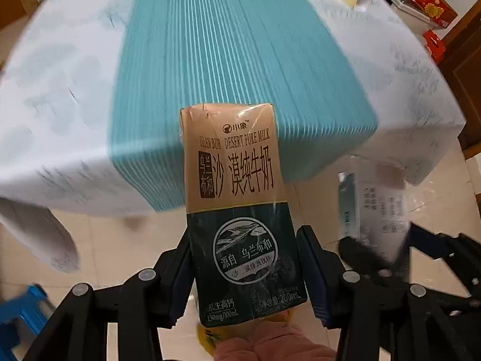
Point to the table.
x=56, y=97
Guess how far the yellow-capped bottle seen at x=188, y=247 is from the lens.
I can't tell, because I don't see any yellow-capped bottle.
